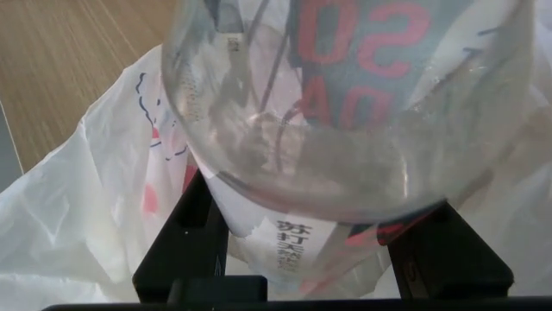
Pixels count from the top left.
I'm trying to tell which is farther from the camera, the spot at pixel <25, 134> or the spot at pixel <42, 19>.
=> spot at pixel <42, 19>
I'm trying to tell which is farther from the camera, the spot at pixel <50, 28> or the spot at pixel <522, 267>.
=> spot at pixel <50, 28>
I'm trying to tell which is farther from the camera, the spot at pixel <538, 263> or the spot at pixel <90, 21>.
=> spot at pixel <90, 21>
Estimate how far from the lens the spot at pixel <48, 47> is. Report lengths in centimeters. Leave out the unit.
=> 26.7
what's the real distance the spot at pixel <50, 28> to the spot at pixel <48, 47>
Report lengths in centimeters. Leave out the unit.
=> 3.3
Give the 3D distance separating the spot at pixel <522, 267> and the spot at pixel <90, 21>. Report lengths in centimeters. Leave out the unit.
=> 42.9
I want to know how far the spot at pixel <25, 134> is from the spot at pixel <42, 19>. Report lengths in centimeters. Leave out the unit.
=> 15.8
